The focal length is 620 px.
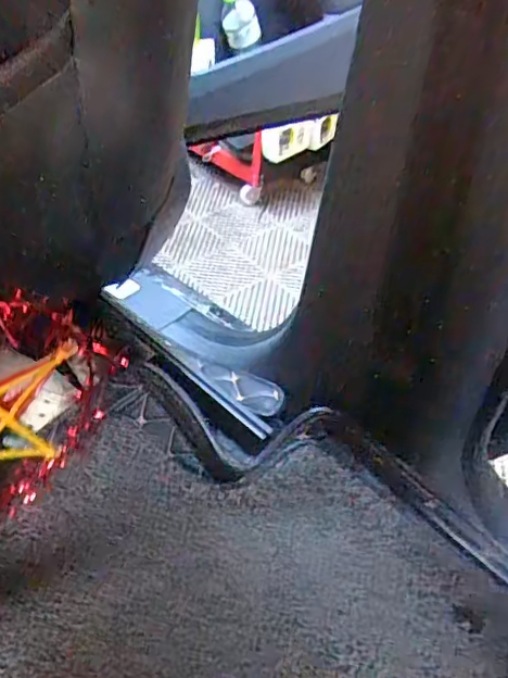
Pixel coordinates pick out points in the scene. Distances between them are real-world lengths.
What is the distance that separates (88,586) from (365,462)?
1.011 ft

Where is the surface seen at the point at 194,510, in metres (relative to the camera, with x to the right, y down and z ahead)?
(-0.063, 0.178, 0.627)

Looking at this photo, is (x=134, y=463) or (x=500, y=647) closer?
(x=500, y=647)

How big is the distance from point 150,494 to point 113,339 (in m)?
0.178

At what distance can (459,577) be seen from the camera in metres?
0.611

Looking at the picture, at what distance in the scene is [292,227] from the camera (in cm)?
217.8

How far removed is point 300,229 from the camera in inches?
85.33

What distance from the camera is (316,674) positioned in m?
0.534

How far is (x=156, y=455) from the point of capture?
65.5 centimetres

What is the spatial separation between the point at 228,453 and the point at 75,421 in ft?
0.567

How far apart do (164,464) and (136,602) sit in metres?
0.147

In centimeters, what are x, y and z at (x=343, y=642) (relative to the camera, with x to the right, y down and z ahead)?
(7.8, 27.3, 55.6)

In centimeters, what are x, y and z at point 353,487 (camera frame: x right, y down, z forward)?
(9.8, 15.3, 64.7)

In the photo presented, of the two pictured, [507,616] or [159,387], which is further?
[159,387]

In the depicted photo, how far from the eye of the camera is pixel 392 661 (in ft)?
1.798

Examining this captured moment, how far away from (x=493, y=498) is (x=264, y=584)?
0.867ft

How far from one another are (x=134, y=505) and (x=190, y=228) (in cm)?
151.9

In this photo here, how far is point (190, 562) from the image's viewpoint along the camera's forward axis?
59.3cm

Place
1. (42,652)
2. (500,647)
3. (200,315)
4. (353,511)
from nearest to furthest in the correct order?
(42,652) < (500,647) < (353,511) < (200,315)

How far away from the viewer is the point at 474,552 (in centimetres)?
63.0

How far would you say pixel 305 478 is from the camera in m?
0.637

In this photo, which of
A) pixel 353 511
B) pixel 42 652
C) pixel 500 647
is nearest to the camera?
pixel 42 652

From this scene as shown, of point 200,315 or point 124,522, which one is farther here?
point 200,315
